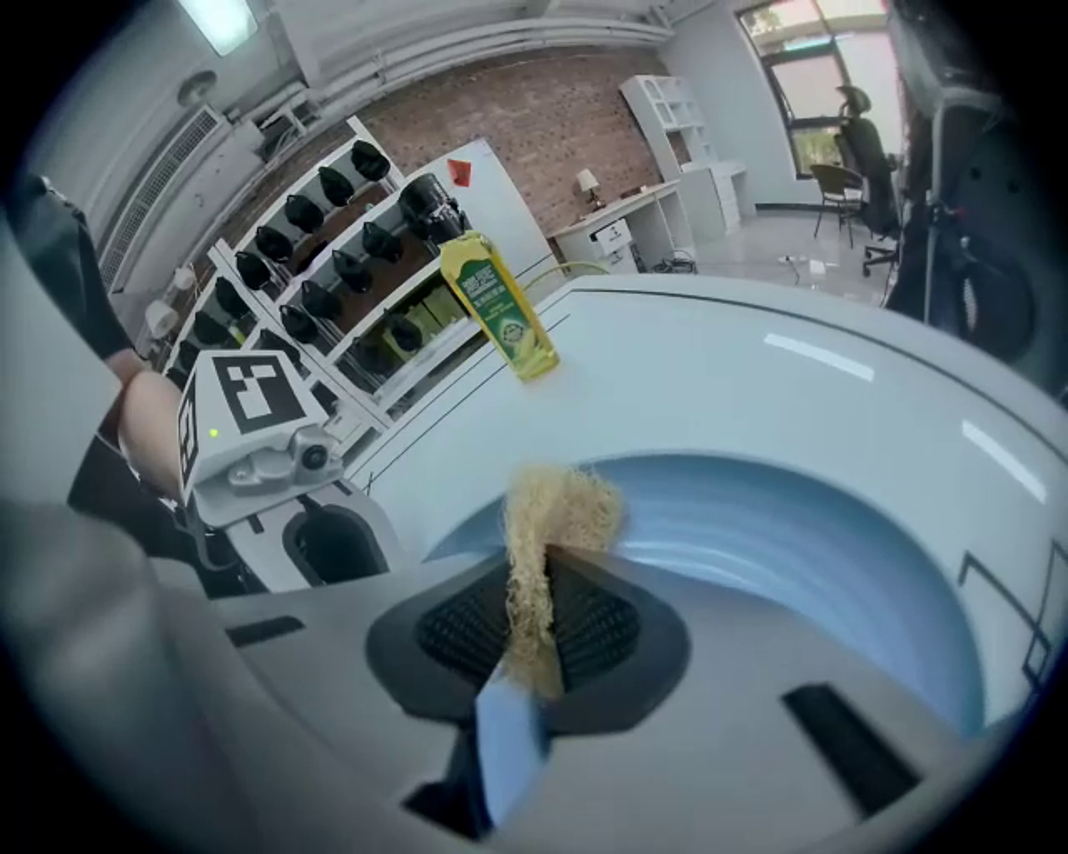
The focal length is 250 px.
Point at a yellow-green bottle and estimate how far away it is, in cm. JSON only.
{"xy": [476, 274], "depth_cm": 18.9}
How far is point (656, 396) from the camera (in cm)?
16.3
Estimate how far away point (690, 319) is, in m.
0.195
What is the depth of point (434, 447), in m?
0.283
